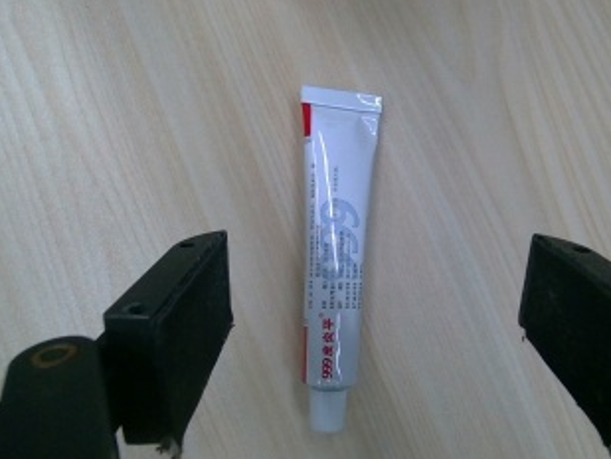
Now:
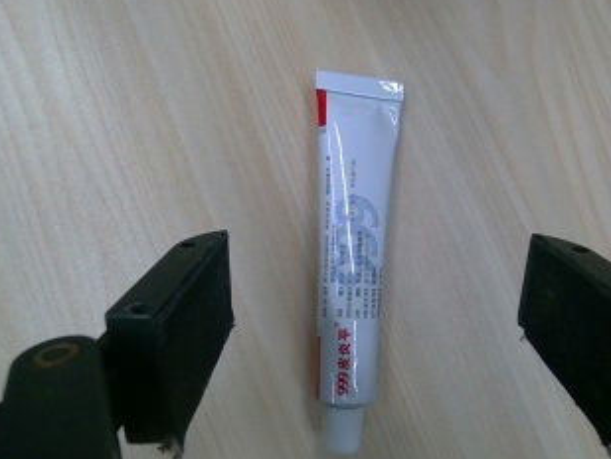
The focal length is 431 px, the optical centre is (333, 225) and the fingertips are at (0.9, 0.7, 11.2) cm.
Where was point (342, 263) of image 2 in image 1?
[326, 260]
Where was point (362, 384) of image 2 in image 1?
[345, 369]
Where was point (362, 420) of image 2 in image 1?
[346, 402]
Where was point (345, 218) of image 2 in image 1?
[328, 219]
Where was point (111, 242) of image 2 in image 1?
[115, 243]
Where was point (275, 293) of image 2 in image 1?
[266, 288]
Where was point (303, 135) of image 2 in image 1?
[290, 144]
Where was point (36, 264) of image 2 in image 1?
[47, 263]
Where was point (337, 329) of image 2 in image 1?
[321, 319]
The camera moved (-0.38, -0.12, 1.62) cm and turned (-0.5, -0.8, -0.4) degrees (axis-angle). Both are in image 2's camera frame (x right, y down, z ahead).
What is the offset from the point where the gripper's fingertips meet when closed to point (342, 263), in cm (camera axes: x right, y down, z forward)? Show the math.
Same point in image 1: (326, 260)
Lens distortion: small, but the parallax is too slight for a reliable depth
Depth ≈ 14.9 cm
Right of the camera = (x − centre x) × depth / focal length = (342 − 333) × 14.9 / 431 = 0.3 cm
Down from the camera = (y − centre y) × depth / focal length = (263 − 225) × 14.9 / 431 = 1.3 cm
From the fingertips = (right, down, depth) − fingertips = (0.3, 1.3, 14.9) − (0.9, 0.7, 11.2) = (-0.6, 0.6, 3.7) cm
Is that point where the fingertips would close? no
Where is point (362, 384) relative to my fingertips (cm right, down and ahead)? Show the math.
Same point in image 1: (345, 369)
Lens distortion: small
With the camera's turn undone = (345, 369) rotated by (0.5, 0.8, 0.4) degrees = (350, 365)
Shift in y = 365 − 384 = -19 px
Pixels from centre = 365 − 225 = 140 px
Depth = (focal length × move down − pixels from centre × move ahead) / shift = (431 × (-0.12) − 140 × 1.62) / (-19) = (-51.72 − 226.8) / (-19) = -278.52 / (-19) = 14.7 cm
Right of the camera = (x − centre x) × depth / focal length = (362 − 333) × 14.7 / 431 = 1.0 cm
Down from the camera = (y − centre y) × depth / focal length = (384 − 225) × 14.7 / 431 = 5.4 cm
From the fingertips = (right, down, depth) − fingertips = (1.0, 5.4, 14.7) − (0.9, 0.7, 11.2) = (0.1, 4.7, 3.5) cm
Is that point where the fingertips would close? no
